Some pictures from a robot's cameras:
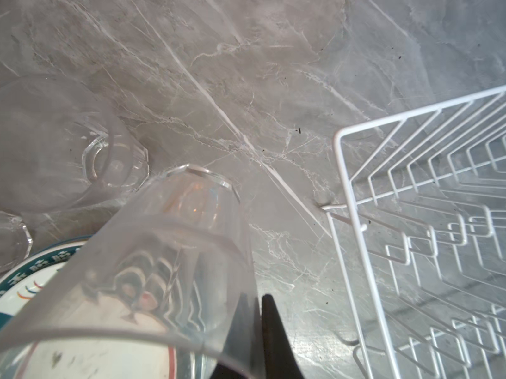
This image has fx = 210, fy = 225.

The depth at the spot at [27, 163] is 22 cm.
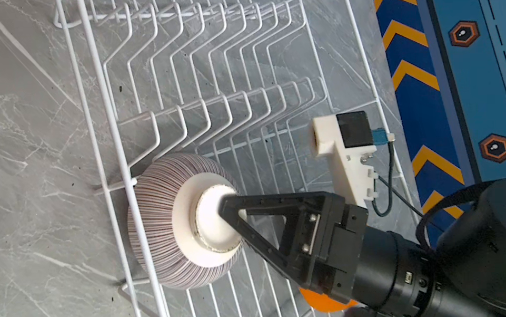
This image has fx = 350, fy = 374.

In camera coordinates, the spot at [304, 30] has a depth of 57 cm.
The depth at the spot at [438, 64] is 76 cm.
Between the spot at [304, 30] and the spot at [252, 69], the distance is 15 cm.
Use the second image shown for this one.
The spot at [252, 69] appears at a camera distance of 47 cm.
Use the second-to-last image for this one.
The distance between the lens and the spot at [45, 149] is 22 cm.
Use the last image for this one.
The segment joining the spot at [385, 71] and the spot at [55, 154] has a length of 64 cm.
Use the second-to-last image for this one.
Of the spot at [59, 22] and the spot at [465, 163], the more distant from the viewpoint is the spot at [465, 163].
